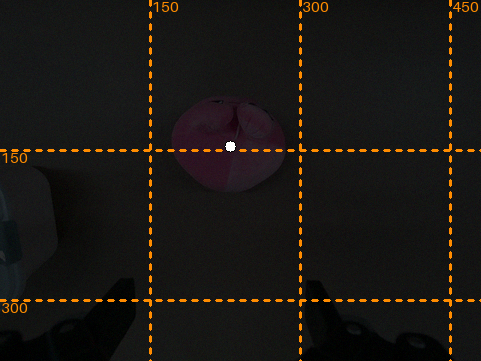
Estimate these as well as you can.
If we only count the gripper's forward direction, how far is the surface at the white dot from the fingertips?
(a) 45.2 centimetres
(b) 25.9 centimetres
b
